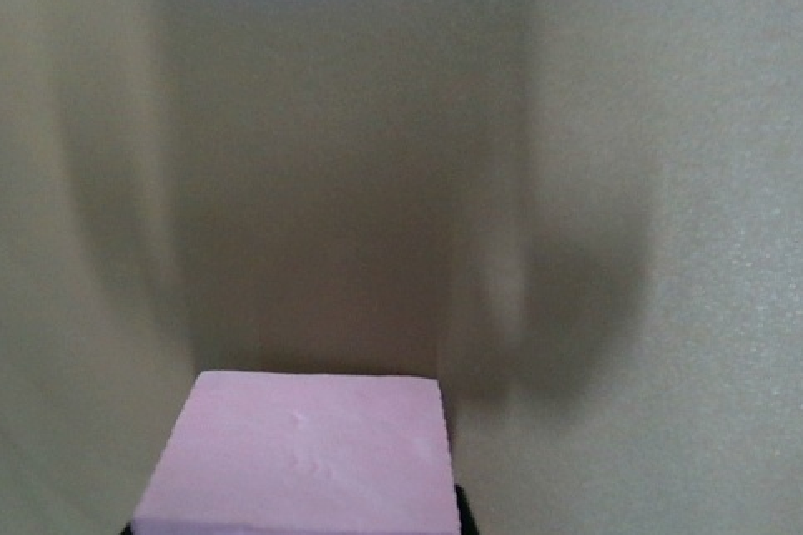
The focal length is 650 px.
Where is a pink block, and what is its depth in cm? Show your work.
Pixel: (296, 524)
Opposite edges: (135, 526), (458, 526)
Span in the image = 458 − 135 = 323 px
Physical span ≈ 6.2 cm
Depth = focal length × physical span / span in the image = 650 × 6.2 / 323 = 12.5 cm
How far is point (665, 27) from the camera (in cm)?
12.3
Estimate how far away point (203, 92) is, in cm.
16.4
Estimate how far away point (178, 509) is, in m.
0.126
